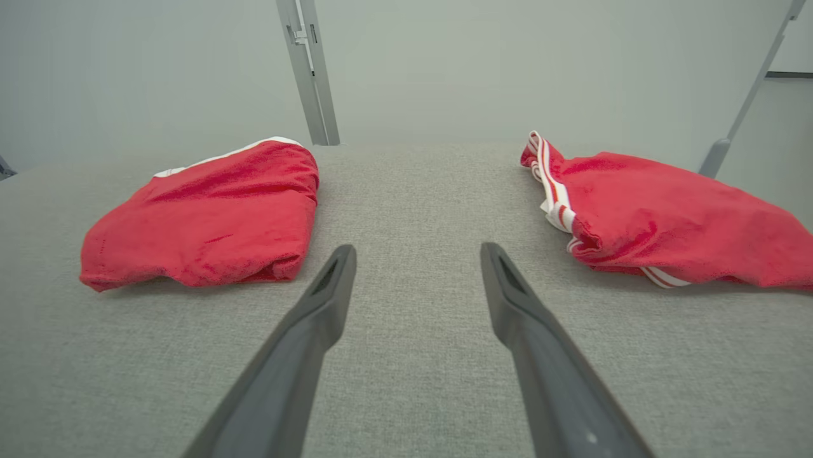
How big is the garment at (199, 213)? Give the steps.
Actual span ~ 16.9 cm
Opposite edges: (98, 221), (315, 206)
Apparent span = sqrt((315 - 98)**2 + (221 - 206)**2) = 218 px
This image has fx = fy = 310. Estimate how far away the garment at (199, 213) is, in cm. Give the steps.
Distance = focal length * actual span / apparent span = 310 * 16.9 / 218 = 24.0 cm
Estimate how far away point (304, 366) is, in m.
0.07
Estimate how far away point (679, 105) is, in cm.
68.5
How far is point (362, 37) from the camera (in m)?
0.65
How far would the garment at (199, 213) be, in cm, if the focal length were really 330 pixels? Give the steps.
Distance = focal length * actual span / apparent span = 330 * 16.9 / 218 = 25.6 cm
